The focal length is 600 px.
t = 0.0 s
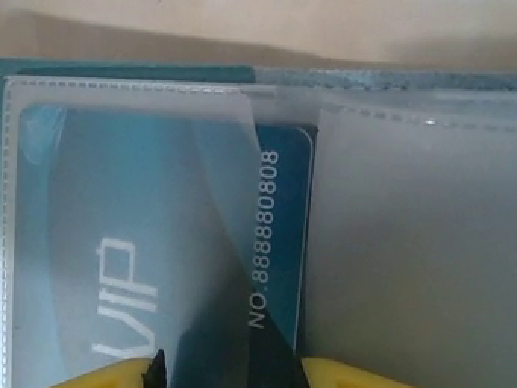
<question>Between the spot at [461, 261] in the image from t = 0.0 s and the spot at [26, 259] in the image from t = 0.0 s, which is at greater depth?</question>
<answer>the spot at [26, 259] in the image from t = 0.0 s</answer>
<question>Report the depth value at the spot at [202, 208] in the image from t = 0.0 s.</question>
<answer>93 millimeters</answer>
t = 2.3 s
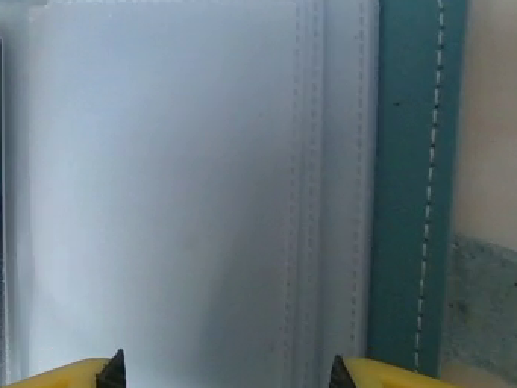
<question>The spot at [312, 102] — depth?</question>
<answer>94 millimeters</answer>
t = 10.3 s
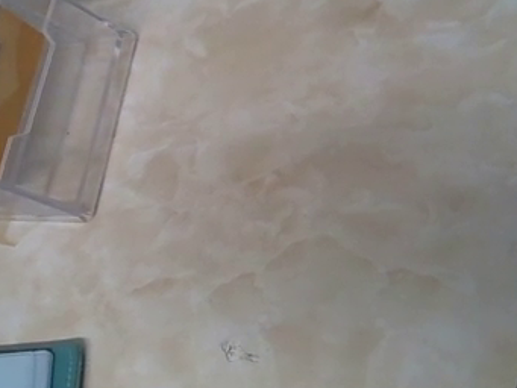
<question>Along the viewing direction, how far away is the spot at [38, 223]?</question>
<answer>296 millimeters</answer>
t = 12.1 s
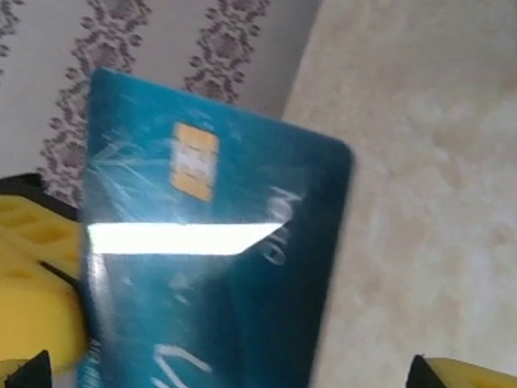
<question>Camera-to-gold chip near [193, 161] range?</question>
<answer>95 millimeters</answer>
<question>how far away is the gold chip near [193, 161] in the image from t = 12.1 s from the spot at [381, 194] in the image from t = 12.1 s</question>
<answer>376 millimeters</answer>
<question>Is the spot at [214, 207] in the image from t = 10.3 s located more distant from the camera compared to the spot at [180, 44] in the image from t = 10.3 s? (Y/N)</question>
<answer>N</answer>
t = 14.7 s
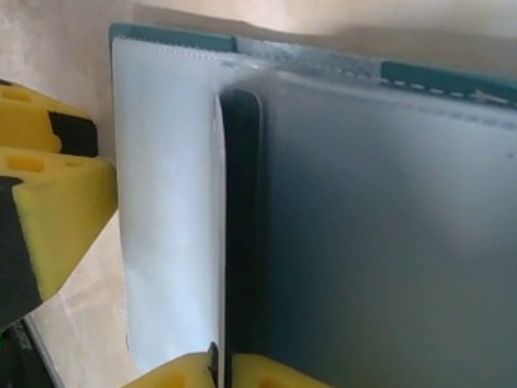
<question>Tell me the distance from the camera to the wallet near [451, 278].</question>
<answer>79 millimeters</answer>
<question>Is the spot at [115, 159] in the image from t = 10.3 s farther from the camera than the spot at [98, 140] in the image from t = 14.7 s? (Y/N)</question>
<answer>Y</answer>
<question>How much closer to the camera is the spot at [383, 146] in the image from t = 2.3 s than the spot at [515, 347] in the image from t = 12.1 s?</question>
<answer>220 millimeters</answer>
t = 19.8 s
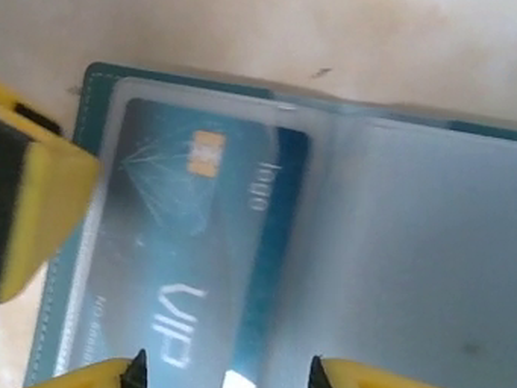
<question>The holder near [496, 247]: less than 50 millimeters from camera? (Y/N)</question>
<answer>N</answer>
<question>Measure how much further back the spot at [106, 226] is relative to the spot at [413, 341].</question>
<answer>29 millimeters</answer>
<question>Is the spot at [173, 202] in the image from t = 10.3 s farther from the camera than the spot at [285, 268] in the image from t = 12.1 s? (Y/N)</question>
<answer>Y</answer>
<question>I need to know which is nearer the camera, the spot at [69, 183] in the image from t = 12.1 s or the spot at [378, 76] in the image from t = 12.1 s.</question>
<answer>the spot at [378, 76] in the image from t = 12.1 s</answer>
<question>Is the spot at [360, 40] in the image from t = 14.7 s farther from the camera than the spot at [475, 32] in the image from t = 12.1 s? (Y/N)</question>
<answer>N</answer>
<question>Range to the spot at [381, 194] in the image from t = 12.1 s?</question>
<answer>457 millimeters</answer>
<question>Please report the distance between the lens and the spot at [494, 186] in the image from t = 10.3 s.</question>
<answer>214 millimeters</answer>
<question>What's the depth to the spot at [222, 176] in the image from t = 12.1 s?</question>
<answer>92 millimeters</answer>
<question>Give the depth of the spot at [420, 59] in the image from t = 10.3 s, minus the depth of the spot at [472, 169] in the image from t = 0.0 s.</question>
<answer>163 millimeters</answer>
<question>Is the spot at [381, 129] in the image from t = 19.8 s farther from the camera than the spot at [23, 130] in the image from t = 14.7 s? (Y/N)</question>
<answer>N</answer>
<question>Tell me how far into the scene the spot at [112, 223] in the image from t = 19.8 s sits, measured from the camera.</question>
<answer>161 millimeters</answer>
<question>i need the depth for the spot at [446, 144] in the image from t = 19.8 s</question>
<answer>130 millimeters</answer>
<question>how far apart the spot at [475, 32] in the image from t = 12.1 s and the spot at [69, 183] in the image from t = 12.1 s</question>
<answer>467 millimeters</answer>
